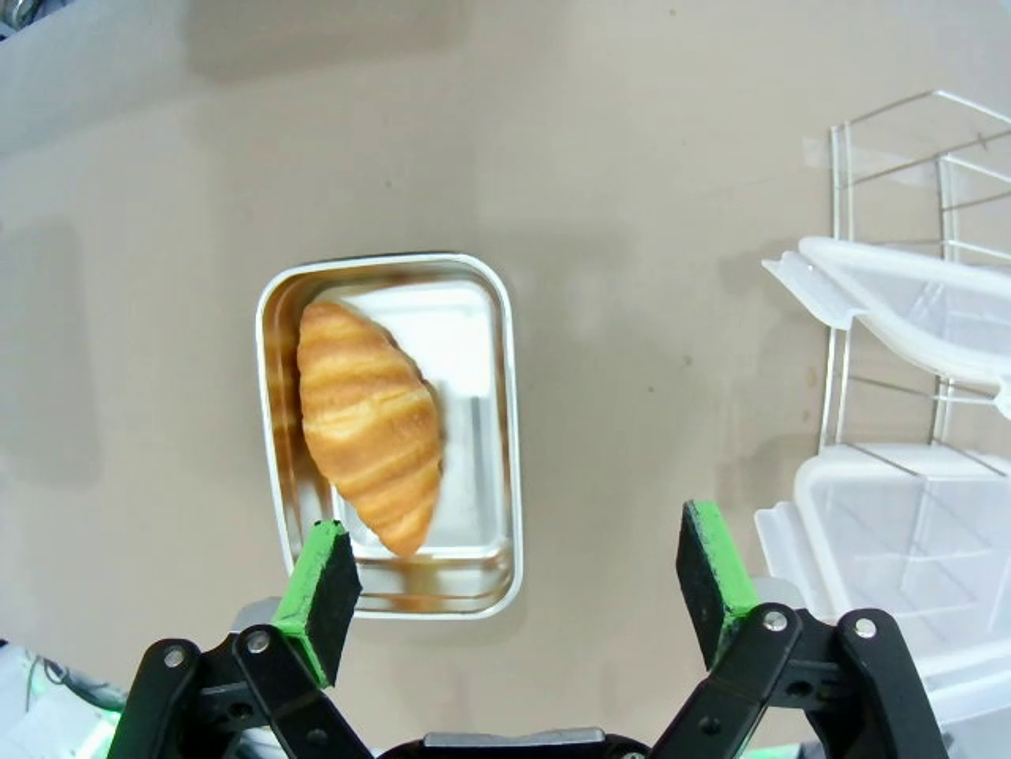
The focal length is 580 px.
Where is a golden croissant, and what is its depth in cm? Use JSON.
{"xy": [370, 415], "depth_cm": 27.7}
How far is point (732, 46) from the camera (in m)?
0.28
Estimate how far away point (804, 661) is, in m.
0.08
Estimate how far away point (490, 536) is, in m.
0.33
